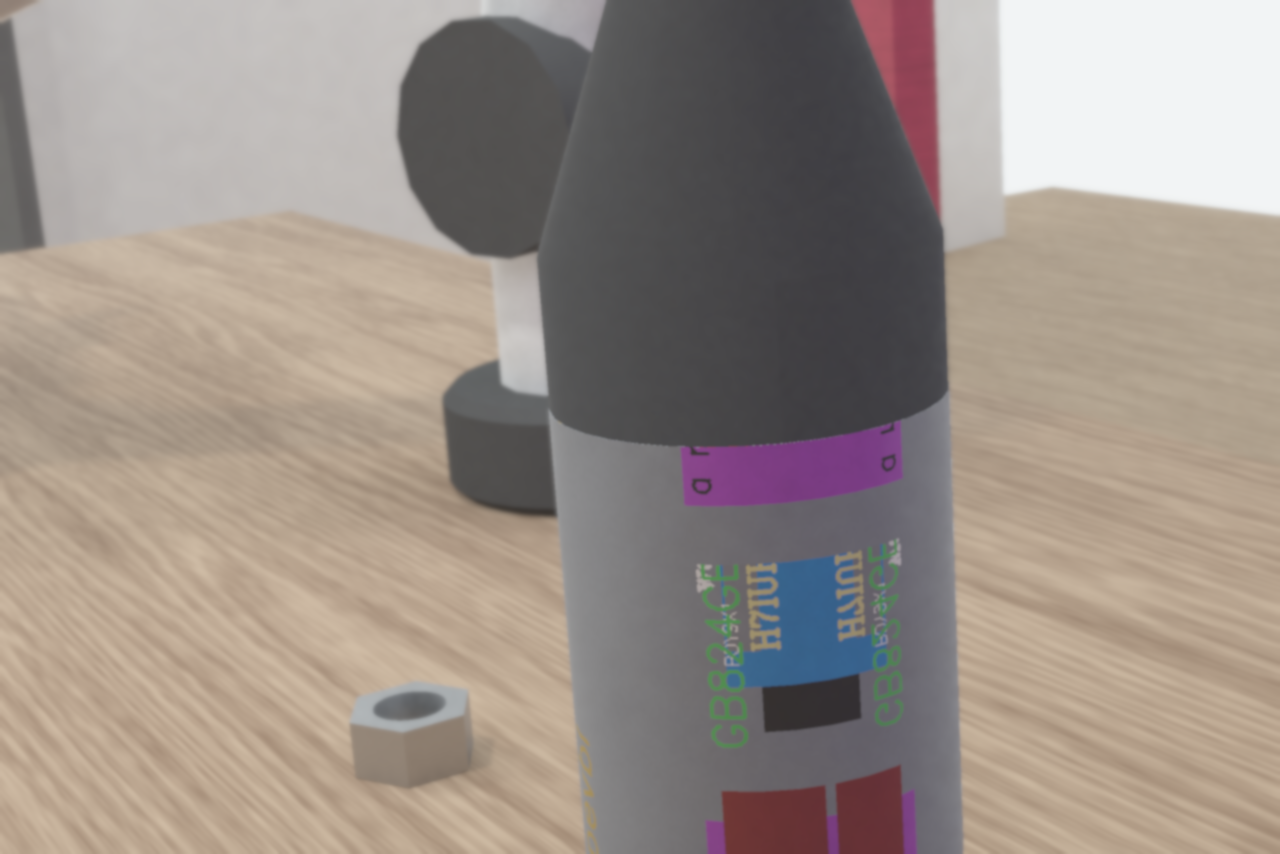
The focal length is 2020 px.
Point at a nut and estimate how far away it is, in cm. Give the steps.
Position in the image: (411, 734)
Edges: (351, 740), (471, 728)
Apparent size = sqrt((471 - 351)**2 + (740 - 728)**2) = 121 px
Actual size ~ 2.7 cm
Depth = focal length * actual size / apparent size = 2020 * 2.7 / 121 = 45.1 cm
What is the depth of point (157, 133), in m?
3.904
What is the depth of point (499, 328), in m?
0.653
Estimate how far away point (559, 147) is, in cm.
59.5
